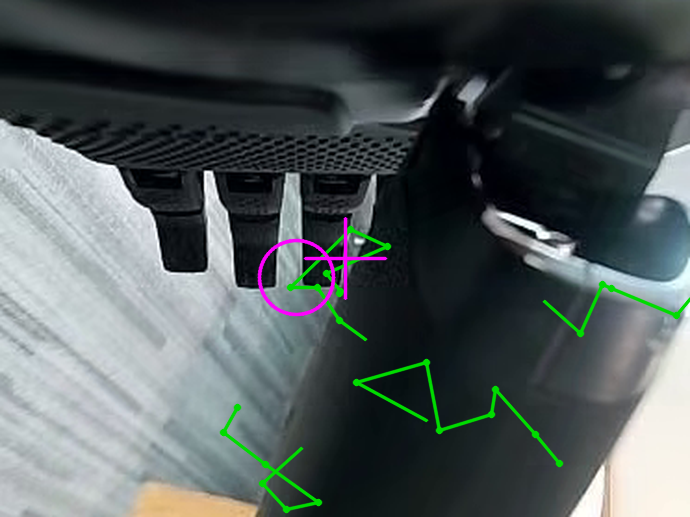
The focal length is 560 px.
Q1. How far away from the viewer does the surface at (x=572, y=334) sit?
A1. about 62 mm

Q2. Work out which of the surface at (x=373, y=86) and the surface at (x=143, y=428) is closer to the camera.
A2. the surface at (x=373, y=86)

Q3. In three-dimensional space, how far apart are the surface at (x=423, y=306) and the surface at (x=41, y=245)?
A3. about 926 mm

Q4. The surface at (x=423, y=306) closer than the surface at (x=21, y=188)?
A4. yes

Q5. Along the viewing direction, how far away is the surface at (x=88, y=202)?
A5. about 931 mm

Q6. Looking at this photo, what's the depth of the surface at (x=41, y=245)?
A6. about 856 mm

